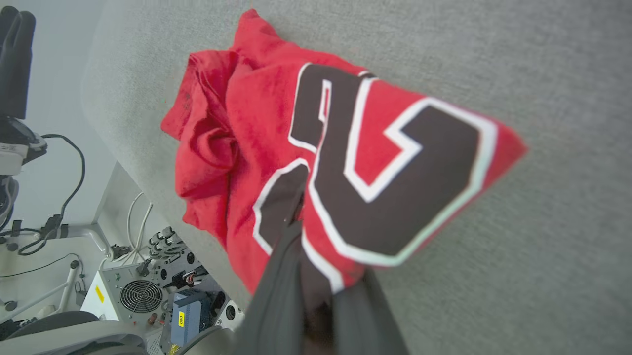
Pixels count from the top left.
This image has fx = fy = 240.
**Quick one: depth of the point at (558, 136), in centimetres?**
10.8 cm

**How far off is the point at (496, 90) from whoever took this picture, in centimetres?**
12.1 cm

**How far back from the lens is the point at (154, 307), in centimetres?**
64.0 cm

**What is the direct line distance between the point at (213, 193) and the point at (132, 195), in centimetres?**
93.0 cm

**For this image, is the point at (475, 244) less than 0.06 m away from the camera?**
no

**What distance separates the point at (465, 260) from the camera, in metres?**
0.123 m

